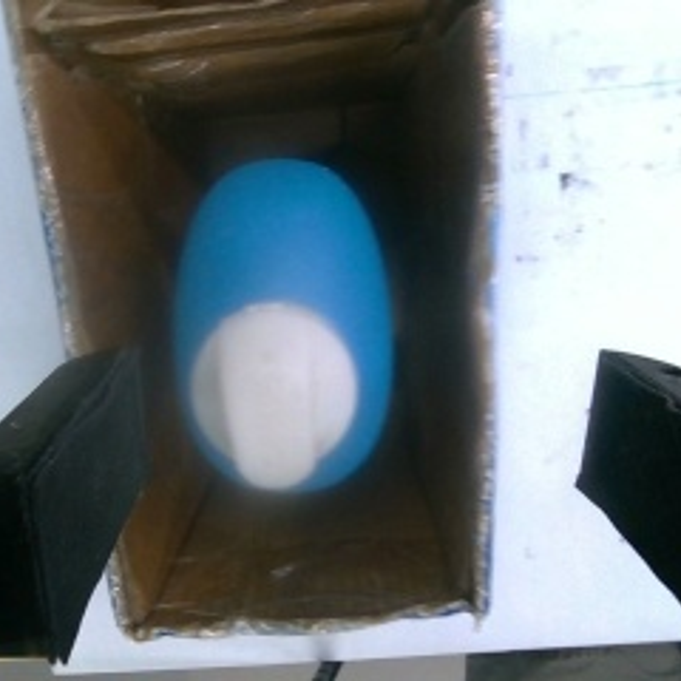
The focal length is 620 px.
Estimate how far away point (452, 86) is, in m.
0.154
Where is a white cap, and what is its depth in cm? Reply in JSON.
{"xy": [273, 370], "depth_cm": 13.4}
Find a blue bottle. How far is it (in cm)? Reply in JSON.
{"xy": [282, 288], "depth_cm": 13.5}
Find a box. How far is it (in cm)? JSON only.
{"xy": [183, 89], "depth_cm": 21.2}
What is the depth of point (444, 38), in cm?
16.2
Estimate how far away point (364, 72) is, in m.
0.221
